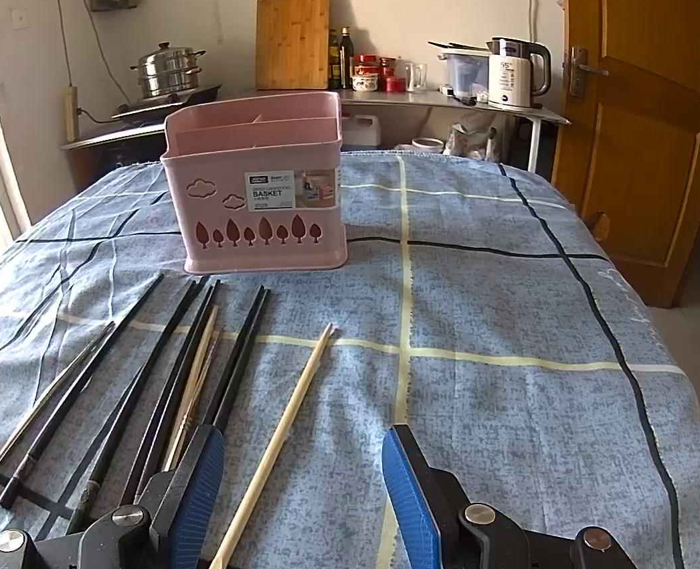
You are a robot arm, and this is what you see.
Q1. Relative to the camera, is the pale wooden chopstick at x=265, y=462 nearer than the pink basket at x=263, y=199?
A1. Yes.

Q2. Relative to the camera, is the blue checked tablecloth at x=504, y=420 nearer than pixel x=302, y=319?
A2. Yes.

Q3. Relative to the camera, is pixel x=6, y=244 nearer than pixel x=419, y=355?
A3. No.

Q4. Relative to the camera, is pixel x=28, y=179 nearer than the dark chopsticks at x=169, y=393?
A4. No.

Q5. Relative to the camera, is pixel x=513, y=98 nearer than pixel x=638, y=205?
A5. Yes.

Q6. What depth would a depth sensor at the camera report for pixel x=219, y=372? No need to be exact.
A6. 10in.

